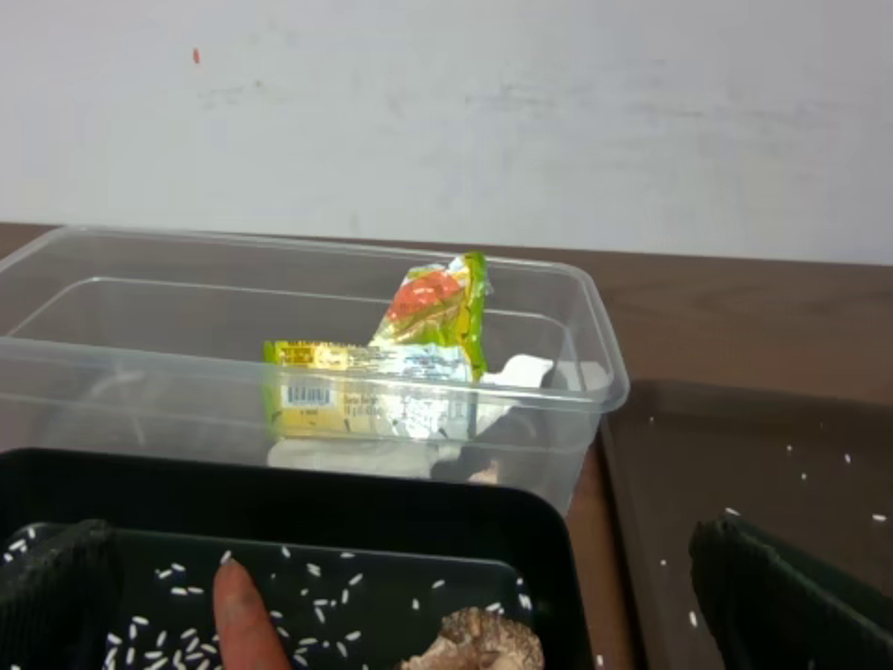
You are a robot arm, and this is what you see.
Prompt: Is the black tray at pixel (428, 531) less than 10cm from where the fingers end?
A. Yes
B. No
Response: B

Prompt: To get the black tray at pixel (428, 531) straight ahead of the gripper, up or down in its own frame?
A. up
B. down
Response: B

